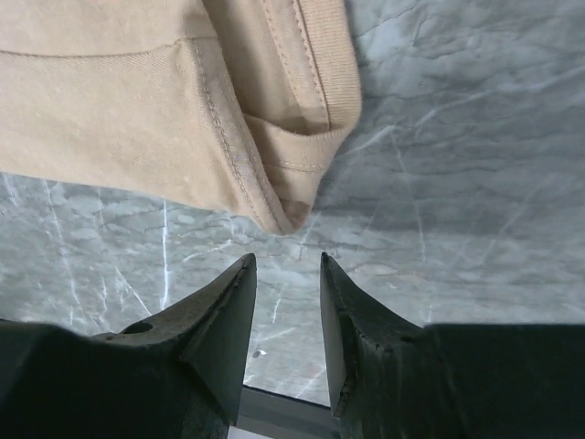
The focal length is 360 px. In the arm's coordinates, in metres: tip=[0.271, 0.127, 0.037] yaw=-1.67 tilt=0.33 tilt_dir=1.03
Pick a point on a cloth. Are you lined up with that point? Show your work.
Cloth: at (206, 104)
Where the gripper would land: (305, 221)
Offset right in the image ≈ -0.026 m
Offset up in the image ≈ 0.064 m
Image right, in the arm's axes = (cos(yaw), sin(yaw)) = (cos(-1.67), sin(-1.67)) = (-0.099, -0.995)
Image up, in the arm's axes = (-sin(yaw), cos(yaw)) = (0.995, -0.099)
Move = offset right × image right + offset up × image up = -0.026 × (-0.099, -0.995) + 0.064 × (0.995, -0.099) = (0.066, 0.020) m
New position = tip + move = (0.271, 0.127) + (0.066, 0.020) = (0.337, 0.147) m
Length of the move = √(0.066² + 0.020²) = 0.069 m
Lined up (within 0.02 m)? 0.069 ≥ 0.02, so no
